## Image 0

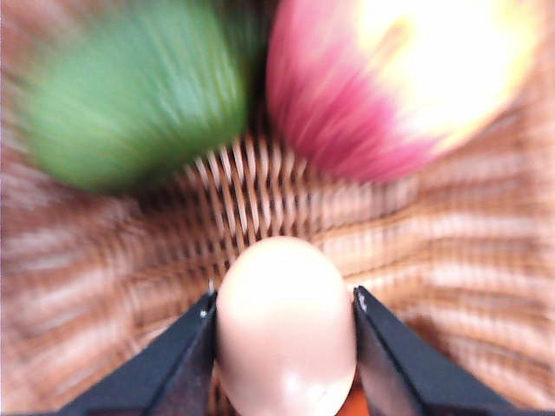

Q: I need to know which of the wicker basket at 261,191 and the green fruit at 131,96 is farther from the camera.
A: the wicker basket
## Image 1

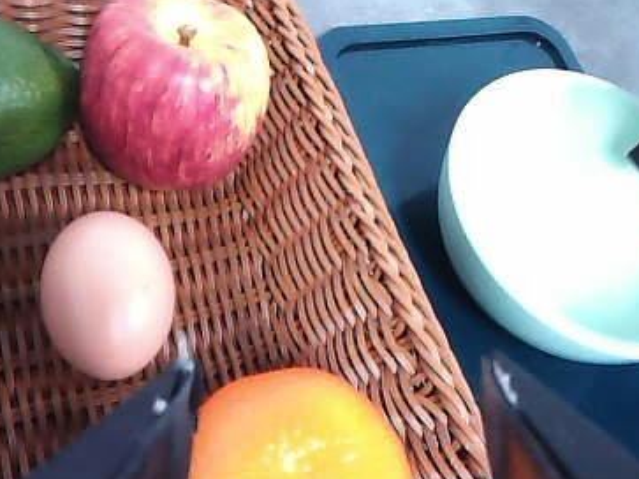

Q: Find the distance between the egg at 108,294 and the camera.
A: approximately 26.7 cm
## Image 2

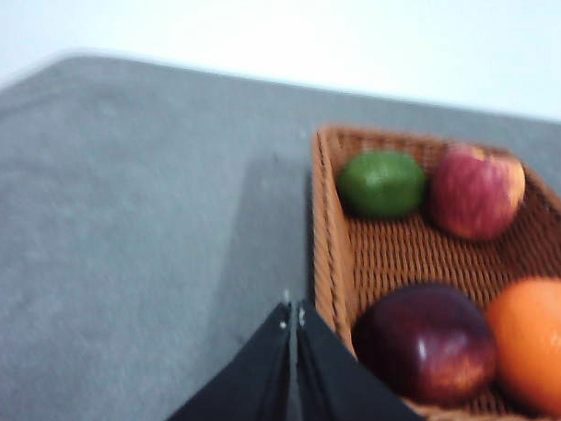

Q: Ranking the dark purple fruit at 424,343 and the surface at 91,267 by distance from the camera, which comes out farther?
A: the surface at 91,267
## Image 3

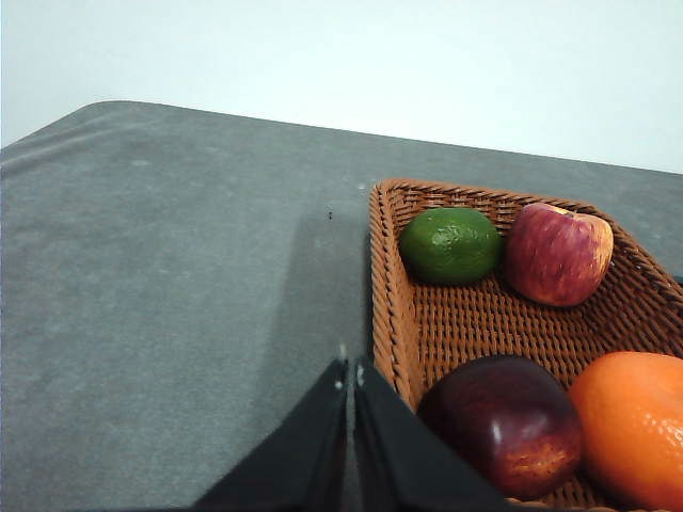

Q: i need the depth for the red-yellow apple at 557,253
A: approximately 32.9 cm
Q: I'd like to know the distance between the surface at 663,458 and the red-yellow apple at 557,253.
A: approximately 15.7 cm
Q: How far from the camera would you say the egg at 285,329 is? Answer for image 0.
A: approximately 10.4 cm
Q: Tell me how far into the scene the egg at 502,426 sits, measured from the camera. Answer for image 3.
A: approximately 19.2 cm
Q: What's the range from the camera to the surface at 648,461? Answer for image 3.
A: approximately 19.9 cm
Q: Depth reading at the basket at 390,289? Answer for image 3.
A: approximately 26.3 cm
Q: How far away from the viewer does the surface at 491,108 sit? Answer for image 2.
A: approximately 72.0 cm
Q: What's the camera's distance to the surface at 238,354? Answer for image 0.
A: approximately 10.6 cm
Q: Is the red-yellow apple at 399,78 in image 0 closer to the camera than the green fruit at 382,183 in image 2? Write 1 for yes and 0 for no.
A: 1
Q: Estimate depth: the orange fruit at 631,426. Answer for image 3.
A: approximately 20.6 cm
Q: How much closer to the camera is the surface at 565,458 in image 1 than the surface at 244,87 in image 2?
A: 57.8 cm
